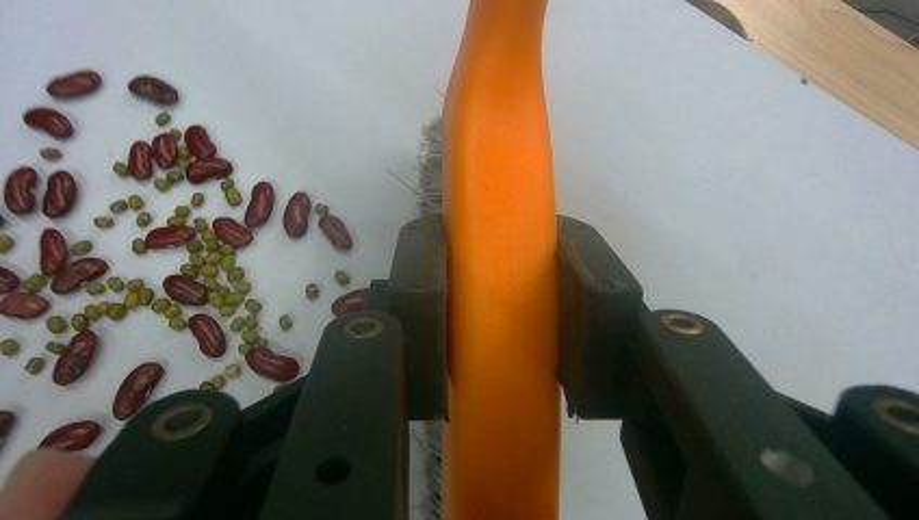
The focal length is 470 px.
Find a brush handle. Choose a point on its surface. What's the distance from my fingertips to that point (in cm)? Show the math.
Where the fingertips would meet: at (496, 287), depth ≈ 11.2 cm
Brush handle: at (499, 196), depth ≈ 7.9 cm
Forward = object depth - fingertip depth = 7.9 - 11.2 = -3.3 cm
Right of the fingertips ≈ -0.2 cm
Down from the fingertips ≈ -1.7 cm
Total distance = √(forward² + right² + down²) = √((-3.3)² + (-0.2)² + (-1.7)²) = 3.7 cm
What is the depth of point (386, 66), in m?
0.194
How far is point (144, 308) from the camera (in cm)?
15.2
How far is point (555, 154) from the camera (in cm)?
19.7
